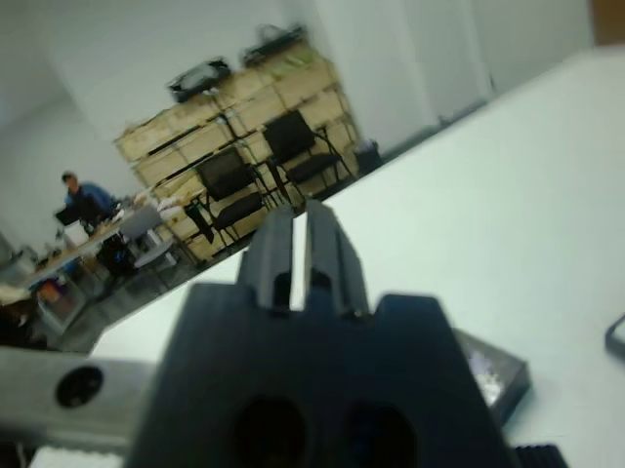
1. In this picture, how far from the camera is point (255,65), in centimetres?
Approximately 270.1 cm
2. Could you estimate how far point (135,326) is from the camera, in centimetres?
Approximately 60.8 cm
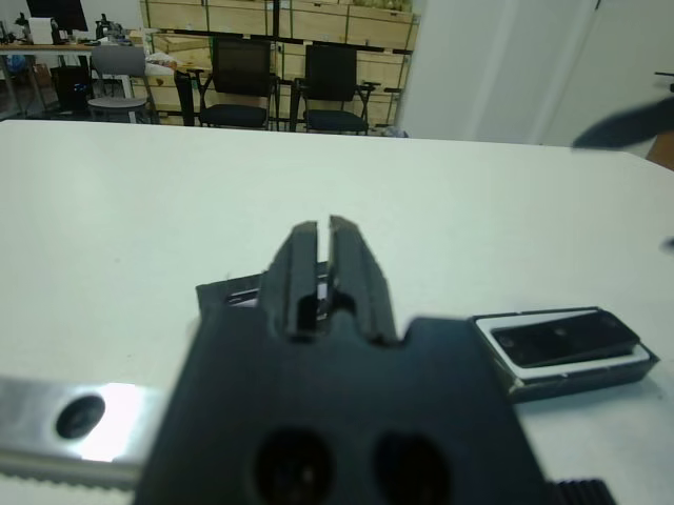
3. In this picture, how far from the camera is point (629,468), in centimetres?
Approximately 14.4 cm
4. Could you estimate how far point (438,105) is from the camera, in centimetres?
Approximately 259.9 cm
